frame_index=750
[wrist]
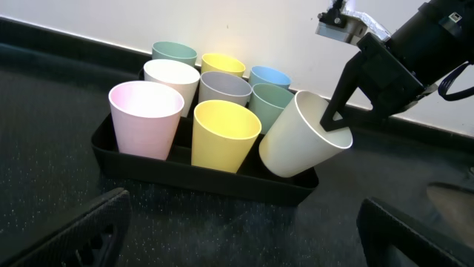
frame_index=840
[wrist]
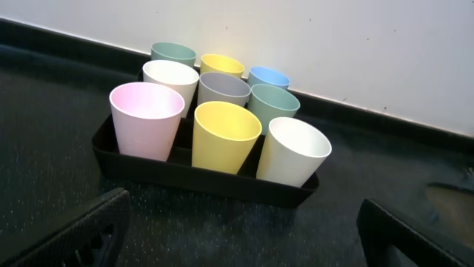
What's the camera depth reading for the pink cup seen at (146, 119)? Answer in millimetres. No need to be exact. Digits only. 242
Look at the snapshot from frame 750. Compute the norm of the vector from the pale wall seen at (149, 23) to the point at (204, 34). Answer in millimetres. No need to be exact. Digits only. 124
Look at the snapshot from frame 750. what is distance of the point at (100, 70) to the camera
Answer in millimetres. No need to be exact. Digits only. 518
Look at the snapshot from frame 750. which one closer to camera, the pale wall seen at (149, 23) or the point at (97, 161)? point at (97, 161)
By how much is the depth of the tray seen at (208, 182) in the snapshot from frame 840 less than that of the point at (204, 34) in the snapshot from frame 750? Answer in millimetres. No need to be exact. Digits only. 248
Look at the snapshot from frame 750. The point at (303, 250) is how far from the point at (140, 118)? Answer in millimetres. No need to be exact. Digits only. 237
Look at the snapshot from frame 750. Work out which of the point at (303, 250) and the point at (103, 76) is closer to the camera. point at (303, 250)
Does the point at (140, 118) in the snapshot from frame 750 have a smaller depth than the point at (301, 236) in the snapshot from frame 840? Yes
